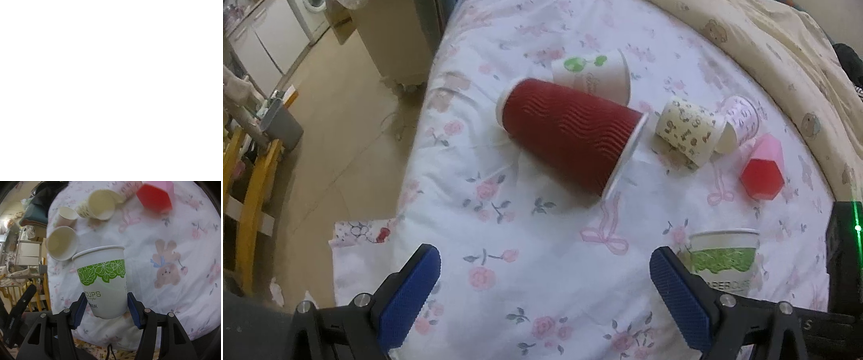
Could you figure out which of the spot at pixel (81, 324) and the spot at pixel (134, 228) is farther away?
the spot at pixel (81, 324)
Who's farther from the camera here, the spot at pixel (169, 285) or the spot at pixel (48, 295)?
the spot at pixel (48, 295)
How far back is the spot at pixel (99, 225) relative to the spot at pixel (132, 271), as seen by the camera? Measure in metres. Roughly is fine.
0.04 m
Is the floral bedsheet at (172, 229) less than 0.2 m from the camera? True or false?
true
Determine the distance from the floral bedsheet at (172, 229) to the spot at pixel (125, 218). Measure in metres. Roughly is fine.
0.09 m
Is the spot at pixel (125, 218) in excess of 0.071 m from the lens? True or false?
true
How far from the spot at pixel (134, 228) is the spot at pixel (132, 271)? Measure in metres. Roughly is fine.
0.08 m
